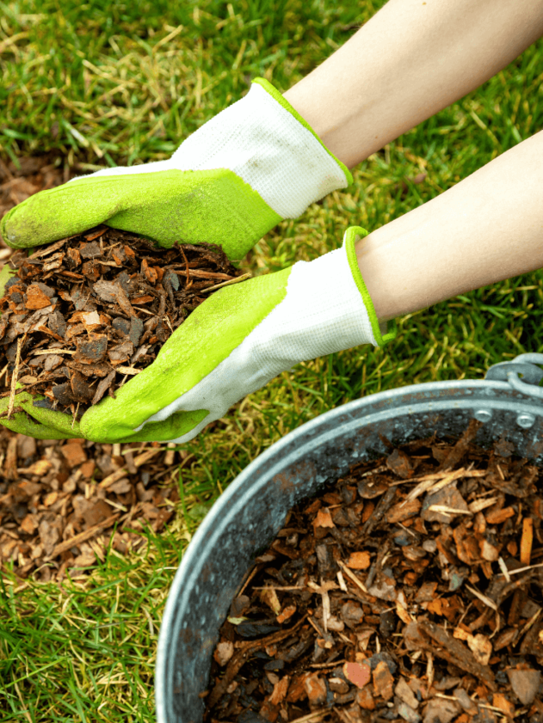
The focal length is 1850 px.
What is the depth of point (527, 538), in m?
1.087
